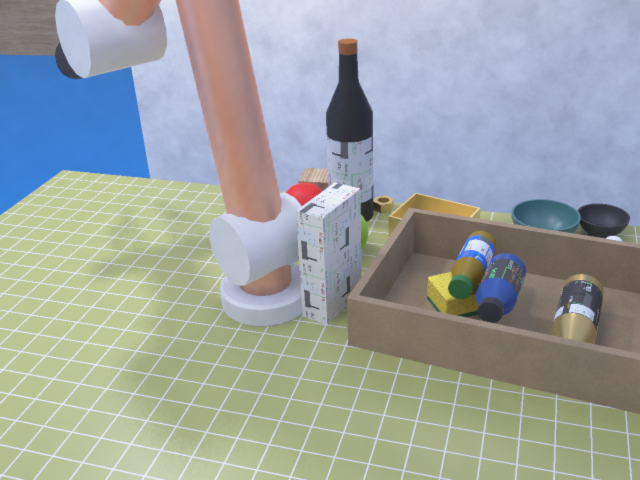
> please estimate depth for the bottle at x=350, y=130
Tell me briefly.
The bottle at x=350, y=130 sits about 1164 millimetres away.
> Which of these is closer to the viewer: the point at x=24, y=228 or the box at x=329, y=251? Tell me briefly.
The box at x=329, y=251.
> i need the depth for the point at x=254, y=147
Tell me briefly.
Roughly 938 millimetres from the viewpoint.
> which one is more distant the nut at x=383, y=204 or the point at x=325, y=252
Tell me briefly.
That would be the nut at x=383, y=204.
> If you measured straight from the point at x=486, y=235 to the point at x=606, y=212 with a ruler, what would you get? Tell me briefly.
approx 289 millimetres
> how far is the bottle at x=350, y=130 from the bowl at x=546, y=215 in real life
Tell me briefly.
Around 353 millimetres.
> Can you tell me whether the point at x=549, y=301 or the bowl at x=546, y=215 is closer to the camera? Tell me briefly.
Closer: the point at x=549, y=301
